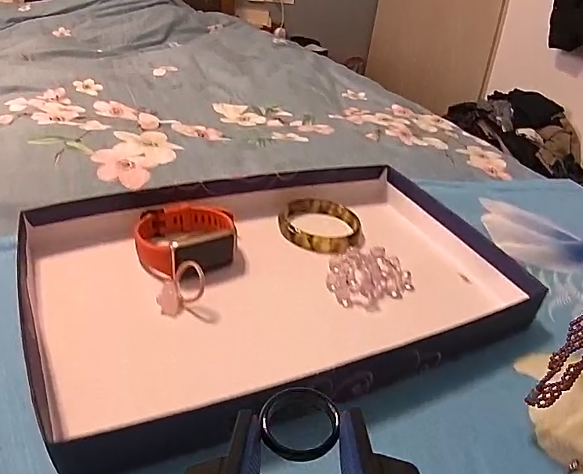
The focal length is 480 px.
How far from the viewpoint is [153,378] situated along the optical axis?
221 mm

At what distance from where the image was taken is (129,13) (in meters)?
1.60

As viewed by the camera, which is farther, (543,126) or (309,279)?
(543,126)

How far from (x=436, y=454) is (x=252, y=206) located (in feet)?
0.74

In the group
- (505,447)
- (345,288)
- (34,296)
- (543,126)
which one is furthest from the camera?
(543,126)

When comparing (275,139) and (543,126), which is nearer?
(275,139)

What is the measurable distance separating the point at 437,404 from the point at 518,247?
21.7 centimetres

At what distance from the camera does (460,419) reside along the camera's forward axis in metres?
0.22

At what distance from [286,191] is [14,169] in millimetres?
330

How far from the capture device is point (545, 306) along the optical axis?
32.3 centimetres

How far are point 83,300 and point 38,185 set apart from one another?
278 mm

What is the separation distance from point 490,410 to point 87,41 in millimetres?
1555

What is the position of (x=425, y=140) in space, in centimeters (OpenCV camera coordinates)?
(25.3, -18.9, 89.0)

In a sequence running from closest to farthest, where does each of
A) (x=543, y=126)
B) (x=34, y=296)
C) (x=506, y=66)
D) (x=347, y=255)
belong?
1. (x=34, y=296)
2. (x=347, y=255)
3. (x=543, y=126)
4. (x=506, y=66)

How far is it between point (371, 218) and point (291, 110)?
60.8cm

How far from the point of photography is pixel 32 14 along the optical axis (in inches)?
59.44

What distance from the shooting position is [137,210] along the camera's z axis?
12.68 inches

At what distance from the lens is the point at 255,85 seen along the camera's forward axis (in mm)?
1069

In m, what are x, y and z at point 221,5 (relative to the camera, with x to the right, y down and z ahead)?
(-0.329, -1.111, 2.094)

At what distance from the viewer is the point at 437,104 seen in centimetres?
227.5

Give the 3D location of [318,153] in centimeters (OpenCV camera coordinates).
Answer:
(3.9, -12.2, 70.1)

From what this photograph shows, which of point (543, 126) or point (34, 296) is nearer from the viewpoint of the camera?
point (34, 296)

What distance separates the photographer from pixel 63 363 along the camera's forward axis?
0.719 feet
